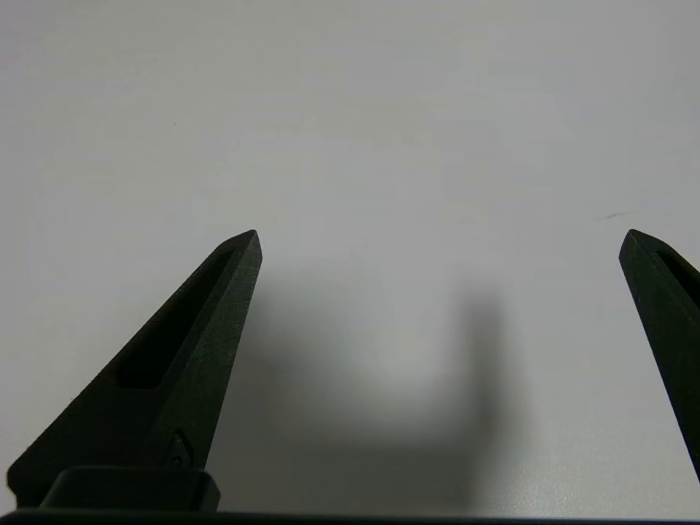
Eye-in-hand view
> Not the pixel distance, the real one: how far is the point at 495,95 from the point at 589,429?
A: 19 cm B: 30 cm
A
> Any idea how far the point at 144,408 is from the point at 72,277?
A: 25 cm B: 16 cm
B
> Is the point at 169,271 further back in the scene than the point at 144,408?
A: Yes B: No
A
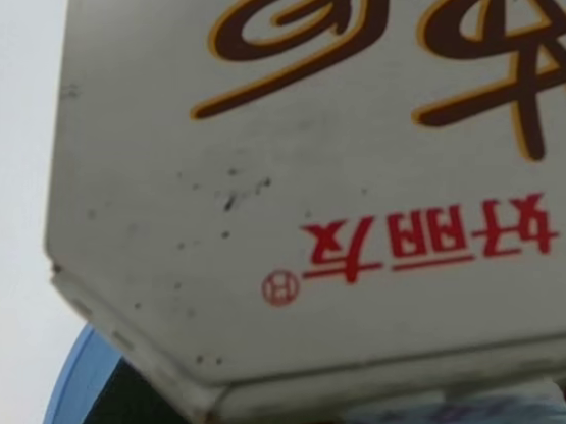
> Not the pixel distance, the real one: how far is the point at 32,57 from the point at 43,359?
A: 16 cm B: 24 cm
A
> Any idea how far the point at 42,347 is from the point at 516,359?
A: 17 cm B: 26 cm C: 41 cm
B
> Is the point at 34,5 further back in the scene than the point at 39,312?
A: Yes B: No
A
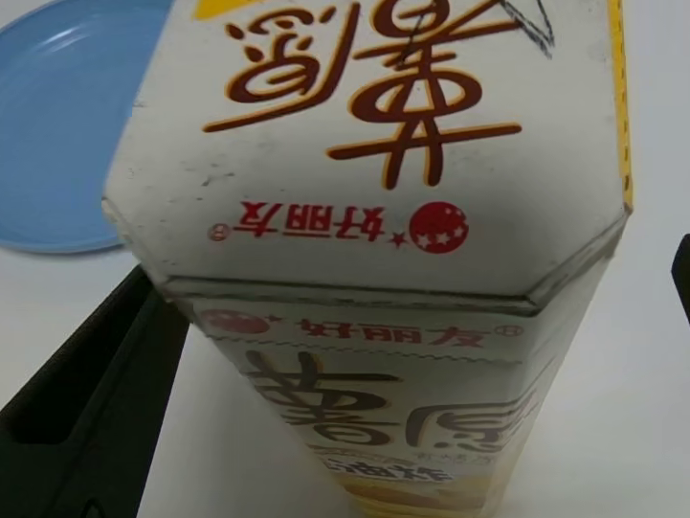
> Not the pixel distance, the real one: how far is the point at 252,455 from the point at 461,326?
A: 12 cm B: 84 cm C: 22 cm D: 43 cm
C
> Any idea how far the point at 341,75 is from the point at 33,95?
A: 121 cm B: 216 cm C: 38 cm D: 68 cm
C
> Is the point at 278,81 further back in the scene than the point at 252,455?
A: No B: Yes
A
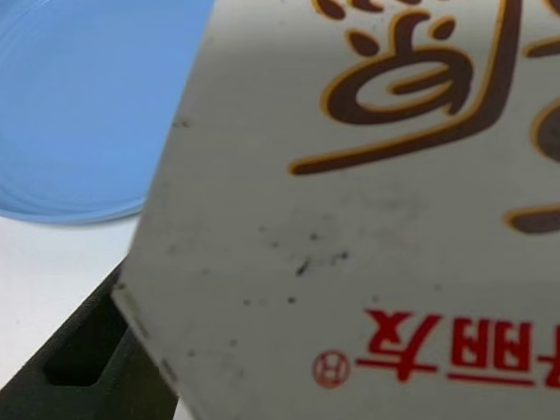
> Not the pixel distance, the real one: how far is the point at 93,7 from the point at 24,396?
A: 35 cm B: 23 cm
A
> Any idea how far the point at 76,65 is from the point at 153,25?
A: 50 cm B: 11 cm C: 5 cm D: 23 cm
C
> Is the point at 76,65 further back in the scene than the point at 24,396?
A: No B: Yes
B
